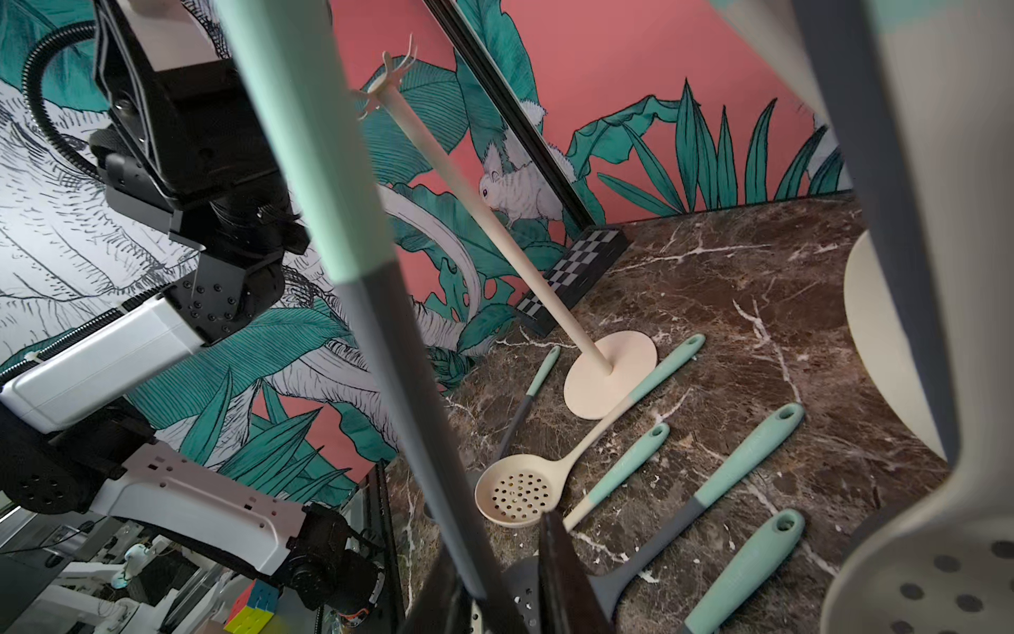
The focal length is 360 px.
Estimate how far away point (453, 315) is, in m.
0.82
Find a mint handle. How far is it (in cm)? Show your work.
Location: (779, 423)
Endpoints: (700, 503), (799, 404)
Size in the image = √((799 - 700)² + (503 - 404)²) = 140 px
Real size ≈ 11.3 cm
Depth = focal length × real size / size in the image = 360 × 11.3 / 140 = 29.1 cm
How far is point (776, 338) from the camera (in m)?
0.36
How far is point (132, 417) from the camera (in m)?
0.40
